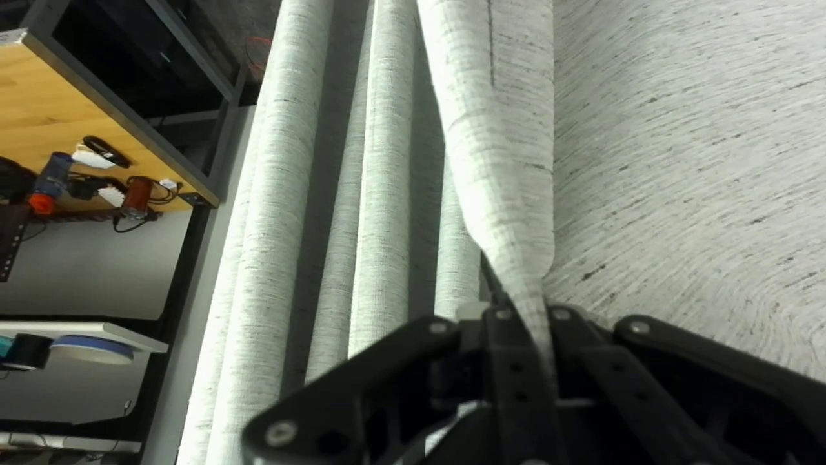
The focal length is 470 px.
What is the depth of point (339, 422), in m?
0.089
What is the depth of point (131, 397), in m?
1.392
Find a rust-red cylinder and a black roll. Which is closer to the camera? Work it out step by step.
Rust-red cylinder: pixel (137, 196), depth ≈ 160.4 cm
Black roll: pixel (29, 350), depth ≈ 139.2 cm
Compare the depths: 139.2 < 160.4
Closer to the camera: black roll
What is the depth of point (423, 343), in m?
0.113
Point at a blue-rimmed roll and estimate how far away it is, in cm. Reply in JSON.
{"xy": [97, 351], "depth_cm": 134.6}
